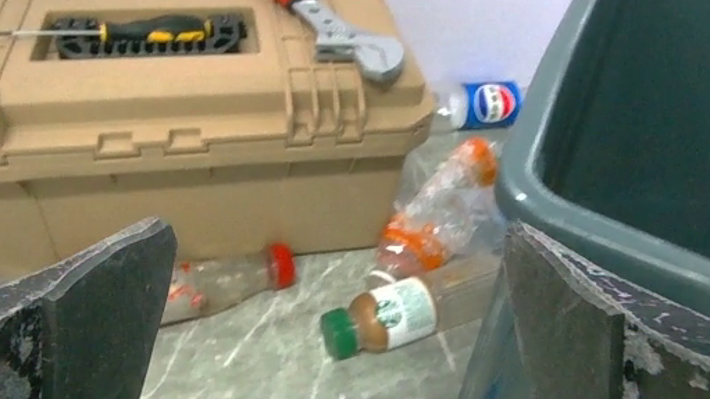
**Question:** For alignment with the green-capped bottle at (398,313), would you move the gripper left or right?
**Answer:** Right

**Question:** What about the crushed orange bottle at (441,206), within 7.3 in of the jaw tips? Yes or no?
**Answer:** No

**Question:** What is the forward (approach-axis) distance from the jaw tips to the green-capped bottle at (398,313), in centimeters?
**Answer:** 13.6 cm

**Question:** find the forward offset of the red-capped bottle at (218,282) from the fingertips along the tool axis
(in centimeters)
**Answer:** 16.8 cm

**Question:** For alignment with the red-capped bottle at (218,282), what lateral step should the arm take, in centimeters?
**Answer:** Left 12.1 cm

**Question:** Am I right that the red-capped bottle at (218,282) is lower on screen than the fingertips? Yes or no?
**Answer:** Yes

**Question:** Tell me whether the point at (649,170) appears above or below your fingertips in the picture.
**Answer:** Above

